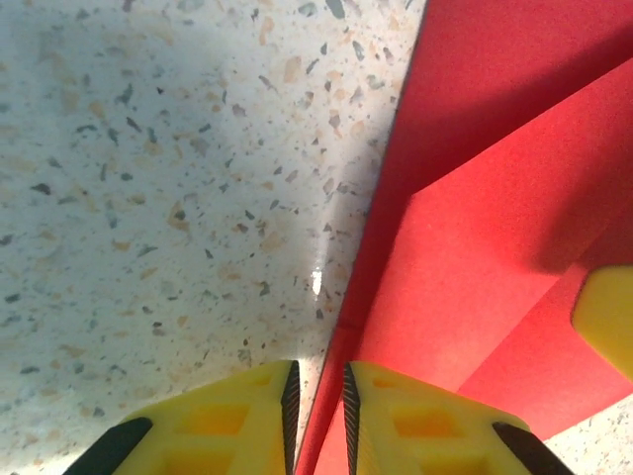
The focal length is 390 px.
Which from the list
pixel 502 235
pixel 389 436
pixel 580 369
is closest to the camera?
pixel 389 436

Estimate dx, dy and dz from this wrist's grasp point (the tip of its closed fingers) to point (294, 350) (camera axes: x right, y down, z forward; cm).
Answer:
(-0.7, -0.5, 0.6)

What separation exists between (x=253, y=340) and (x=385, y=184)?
4.9 centimetres

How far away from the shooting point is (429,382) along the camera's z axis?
0.114 meters

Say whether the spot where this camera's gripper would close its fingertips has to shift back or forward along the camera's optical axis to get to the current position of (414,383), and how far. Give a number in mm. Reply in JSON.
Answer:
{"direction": "back", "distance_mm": 18}

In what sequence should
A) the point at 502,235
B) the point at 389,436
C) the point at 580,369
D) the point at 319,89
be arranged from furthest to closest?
1. the point at 580,369
2. the point at 502,235
3. the point at 319,89
4. the point at 389,436

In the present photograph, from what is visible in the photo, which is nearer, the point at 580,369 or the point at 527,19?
the point at 527,19

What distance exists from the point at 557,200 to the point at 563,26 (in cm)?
4.1

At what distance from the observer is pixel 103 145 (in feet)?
0.222

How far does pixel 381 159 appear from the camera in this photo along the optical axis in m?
0.090

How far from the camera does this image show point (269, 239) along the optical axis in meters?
0.086

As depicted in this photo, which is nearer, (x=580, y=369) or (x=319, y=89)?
(x=319, y=89)

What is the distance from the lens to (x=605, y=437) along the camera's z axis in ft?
0.632

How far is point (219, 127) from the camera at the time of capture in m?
0.074

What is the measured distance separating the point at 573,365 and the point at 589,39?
11.1cm

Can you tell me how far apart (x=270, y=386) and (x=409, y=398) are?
0.026 meters

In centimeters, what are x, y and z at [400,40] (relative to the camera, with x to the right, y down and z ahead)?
(1.8, -4.2, 8.2)

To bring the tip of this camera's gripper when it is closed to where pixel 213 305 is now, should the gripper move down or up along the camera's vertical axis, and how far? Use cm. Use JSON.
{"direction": "up", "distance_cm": 1.9}

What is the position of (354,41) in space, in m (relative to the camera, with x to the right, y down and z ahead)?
(0.008, -0.040, 0.078)

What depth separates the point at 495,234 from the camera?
99 millimetres

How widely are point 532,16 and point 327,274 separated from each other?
0.248 feet

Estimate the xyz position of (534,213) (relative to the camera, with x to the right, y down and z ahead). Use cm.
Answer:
(5.7, -0.6, 9.9)

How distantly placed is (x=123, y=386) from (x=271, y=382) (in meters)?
0.035

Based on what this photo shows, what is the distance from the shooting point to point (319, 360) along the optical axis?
10.3 centimetres

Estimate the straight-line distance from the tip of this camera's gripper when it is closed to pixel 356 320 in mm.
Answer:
17

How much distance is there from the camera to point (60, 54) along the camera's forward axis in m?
0.061

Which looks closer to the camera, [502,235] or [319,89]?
[319,89]
